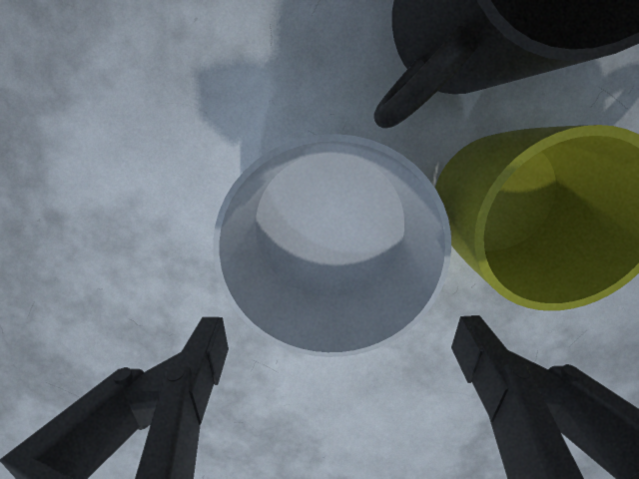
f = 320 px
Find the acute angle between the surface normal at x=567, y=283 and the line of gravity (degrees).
About 89°

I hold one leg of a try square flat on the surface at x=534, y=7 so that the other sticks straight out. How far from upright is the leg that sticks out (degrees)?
About 1°

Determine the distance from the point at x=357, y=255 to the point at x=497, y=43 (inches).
About 5.1 in

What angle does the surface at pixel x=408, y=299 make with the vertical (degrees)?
About 9°

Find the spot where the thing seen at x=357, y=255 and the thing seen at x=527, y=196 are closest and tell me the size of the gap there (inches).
About 0.2 in

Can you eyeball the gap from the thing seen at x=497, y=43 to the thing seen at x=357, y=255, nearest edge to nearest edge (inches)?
About 0.3 in

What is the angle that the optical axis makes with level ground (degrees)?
About 72°

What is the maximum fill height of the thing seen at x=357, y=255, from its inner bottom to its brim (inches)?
About 1.9 in

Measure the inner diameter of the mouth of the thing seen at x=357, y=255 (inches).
About 4.2 in

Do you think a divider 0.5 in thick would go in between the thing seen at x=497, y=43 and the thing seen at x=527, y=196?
Yes

